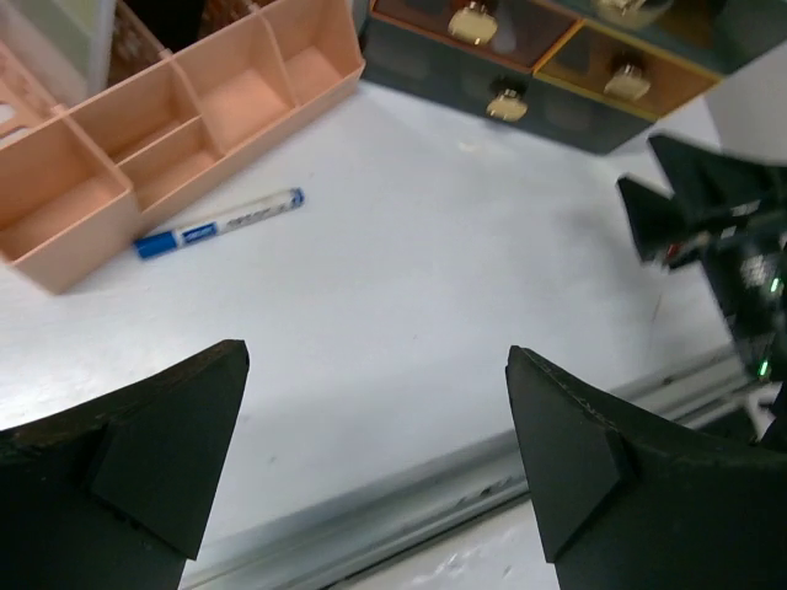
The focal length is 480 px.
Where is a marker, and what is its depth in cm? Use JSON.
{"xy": [283, 202], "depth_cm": 41.9}
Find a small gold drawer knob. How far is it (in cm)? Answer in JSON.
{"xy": [507, 107], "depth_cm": 49.3}
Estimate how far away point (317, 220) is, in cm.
44.1
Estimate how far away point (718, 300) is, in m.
0.39
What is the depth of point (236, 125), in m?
0.41
